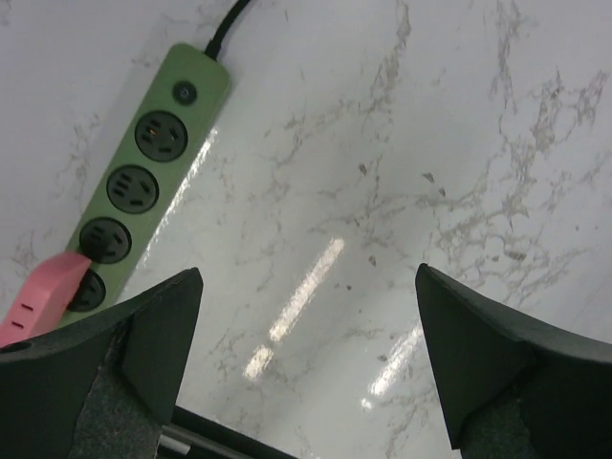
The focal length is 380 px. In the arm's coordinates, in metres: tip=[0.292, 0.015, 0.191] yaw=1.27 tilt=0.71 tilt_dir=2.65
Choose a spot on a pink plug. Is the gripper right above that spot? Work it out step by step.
Pink plug: at (48, 291)
Spot straight below the gripper: (276, 214)
Offset right in the picture ≈ -0.148 m
Offset up in the picture ≈ -0.032 m
Picture right, in the arm's axes = (cos(yaw), sin(yaw)) = (cos(1.27), sin(1.27)) = (0.296, 0.955)
Picture up, in the arm's axes = (-sin(yaw), cos(yaw)) = (-0.955, 0.296)
Move = offset right × picture right + offset up × picture up = -0.148 × (0.296, 0.955) + (-0.032) × (-0.955, 0.296) = (-0.013, -0.151) m
New position = tip + move = (0.292, 0.015) + (-0.013, -0.151) = (0.279, -0.136) m
Length of the move = √((-0.013)² + (-0.151)²) = 0.152 m
Lined up (within 0.02 m)? 0.152 ≥ 0.02, so no
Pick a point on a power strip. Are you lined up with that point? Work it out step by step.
Power strip: at (166, 133)
Spot straight below the gripper: (276, 214)
Offset right in the picture ≈ -0.079 m
Offset up in the picture ≈ 0.067 m
Picture right, in the arm's axes = (cos(yaw), sin(yaw)) = (cos(1.27), sin(1.27)) = (0.296, 0.955)
Picture up, in the arm's axes = (-sin(yaw), cos(yaw)) = (-0.955, 0.296)
Move = offset right × picture right + offset up × picture up = -0.079 × (0.296, 0.955) + 0.067 × (-0.955, 0.296) = (-0.087, -0.056) m
New position = tip + move = (0.292, 0.015) + (-0.087, -0.056) = (0.205, -0.041) m
Length of the move = √((-0.087)² + (-0.056)²) = 0.103 m
Lined up (within 0.02 m)? 0.103 ≥ 0.02, so no
